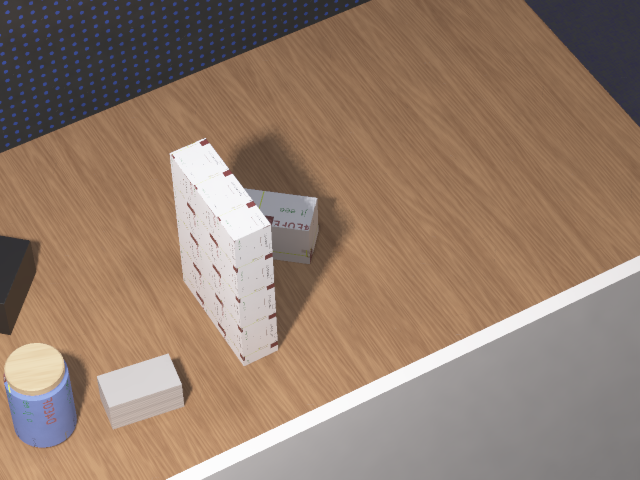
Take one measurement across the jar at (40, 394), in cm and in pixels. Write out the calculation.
True size ≈ 8.5 cm
Opposite edges: (8, 401), (71, 388)
Size in the image = √((71 - 8)² + (401 - 388)²) = 64 px
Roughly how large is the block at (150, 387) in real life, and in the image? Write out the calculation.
True size ≈ 10.9 cm
Opposite edges: (102, 403), (178, 379)
Size in the image = √((178 - 102)² + (403 - 379)²) = 80 px
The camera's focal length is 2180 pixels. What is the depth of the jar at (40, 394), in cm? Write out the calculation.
Depth = focal length · true size / size in the image = 2180 · 8.5 / 64 = 289.5 cm
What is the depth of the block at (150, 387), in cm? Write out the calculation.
Depth = focal length · true size / size in the image = 2180 · 10.9 / 80 = 297.0 cm
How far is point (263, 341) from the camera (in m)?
3.059
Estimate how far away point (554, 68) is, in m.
3.441
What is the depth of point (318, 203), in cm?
327.0
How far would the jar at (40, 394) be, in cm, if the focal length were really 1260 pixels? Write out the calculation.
Depth = focal length · true size / size in the image = 1260 · 8.5 / 64 = 167.3 cm
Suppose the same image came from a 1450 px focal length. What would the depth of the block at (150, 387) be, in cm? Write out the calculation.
Depth = focal length · true size / size in the image = 1450 · 10.9 / 80 = 197.6 cm
